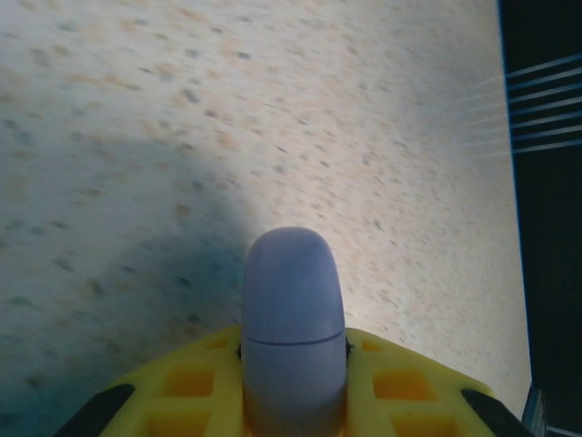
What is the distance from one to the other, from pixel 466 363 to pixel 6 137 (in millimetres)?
309

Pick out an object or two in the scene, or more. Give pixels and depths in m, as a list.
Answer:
- lavender charging case [291,291]: 0.066 m

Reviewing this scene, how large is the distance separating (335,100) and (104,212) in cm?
11.0

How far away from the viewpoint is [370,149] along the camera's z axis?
6.96 inches

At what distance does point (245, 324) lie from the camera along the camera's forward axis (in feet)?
0.22

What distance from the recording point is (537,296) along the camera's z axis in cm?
52.5

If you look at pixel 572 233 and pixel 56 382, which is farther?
pixel 572 233

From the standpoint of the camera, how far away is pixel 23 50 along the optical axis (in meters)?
0.07

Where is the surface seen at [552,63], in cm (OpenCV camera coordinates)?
(35.8, -21.1, 47.9)

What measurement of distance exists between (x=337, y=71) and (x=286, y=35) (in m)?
0.03

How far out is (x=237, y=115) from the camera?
11.3 centimetres

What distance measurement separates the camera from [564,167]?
1.590ft

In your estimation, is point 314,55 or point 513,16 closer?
point 314,55

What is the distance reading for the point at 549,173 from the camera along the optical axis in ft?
1.63

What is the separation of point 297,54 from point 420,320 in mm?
164

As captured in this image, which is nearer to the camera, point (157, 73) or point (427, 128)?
point (157, 73)

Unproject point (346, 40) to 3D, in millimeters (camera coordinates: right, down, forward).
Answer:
(26, -84, 166)

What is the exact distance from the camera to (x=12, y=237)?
0.223 ft
